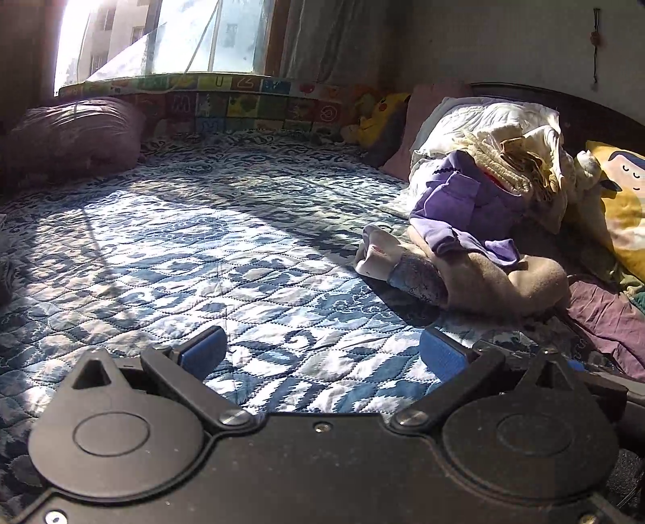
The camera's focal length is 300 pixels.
distance camera pixel <271, 93>
[1] 148.2 centimeters
[2] 284.4 centimeters
=> 1
Given 100 centimeters, is pixel <481, 303> nearer the camera than that?
[1] Yes
[2] No
=> 1
Estimate how far from the lens the purple garment at <464, 206> is.
[1] 29.9 centimeters
[2] 59.6 centimeters
=> 2
The blue patterned quilt at <210, 250> is how far from the purple garment at <464, 206>?
[1] 52.6 centimeters
[2] 74.3 centimeters
=> 1
